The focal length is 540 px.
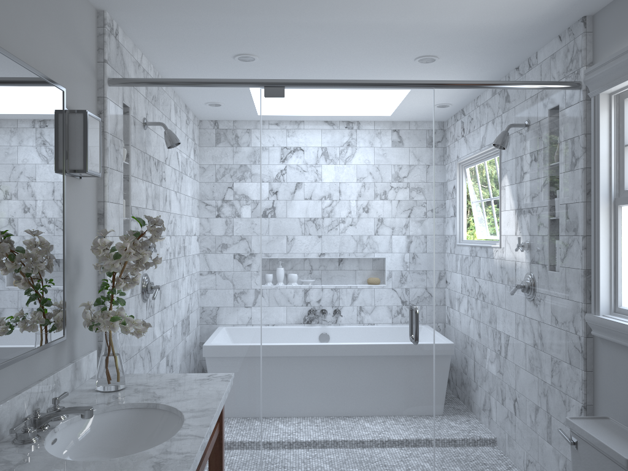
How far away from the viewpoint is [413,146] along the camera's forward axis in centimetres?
759

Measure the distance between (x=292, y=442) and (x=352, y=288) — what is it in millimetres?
2162

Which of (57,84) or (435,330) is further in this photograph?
(435,330)

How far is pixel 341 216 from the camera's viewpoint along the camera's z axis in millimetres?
7038

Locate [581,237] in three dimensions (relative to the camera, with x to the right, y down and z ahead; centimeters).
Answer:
(129, 1, 263)

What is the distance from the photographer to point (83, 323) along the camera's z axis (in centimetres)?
220

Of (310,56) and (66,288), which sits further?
(310,56)

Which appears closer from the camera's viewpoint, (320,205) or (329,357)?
(329,357)

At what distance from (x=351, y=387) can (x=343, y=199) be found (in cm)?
261

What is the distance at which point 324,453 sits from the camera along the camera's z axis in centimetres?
486

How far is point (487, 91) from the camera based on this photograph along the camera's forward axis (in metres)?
7.11

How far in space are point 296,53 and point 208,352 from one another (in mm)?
3634

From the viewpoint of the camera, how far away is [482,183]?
22.4 feet

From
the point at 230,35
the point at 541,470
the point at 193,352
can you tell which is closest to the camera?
the point at 230,35

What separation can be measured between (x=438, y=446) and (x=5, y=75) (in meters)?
4.74

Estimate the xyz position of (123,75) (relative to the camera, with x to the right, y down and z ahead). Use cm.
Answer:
(-97, -82, 278)

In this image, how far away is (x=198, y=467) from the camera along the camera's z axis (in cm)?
188

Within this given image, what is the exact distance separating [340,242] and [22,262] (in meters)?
5.25

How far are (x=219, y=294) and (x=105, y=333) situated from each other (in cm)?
454

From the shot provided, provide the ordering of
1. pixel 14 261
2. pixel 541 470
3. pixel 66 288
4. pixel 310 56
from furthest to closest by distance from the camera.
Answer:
pixel 541 470 → pixel 310 56 → pixel 66 288 → pixel 14 261

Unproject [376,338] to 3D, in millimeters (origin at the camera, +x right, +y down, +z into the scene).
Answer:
(727, 1207, 6354)

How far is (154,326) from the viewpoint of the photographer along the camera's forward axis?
542 centimetres

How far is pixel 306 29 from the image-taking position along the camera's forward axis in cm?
277
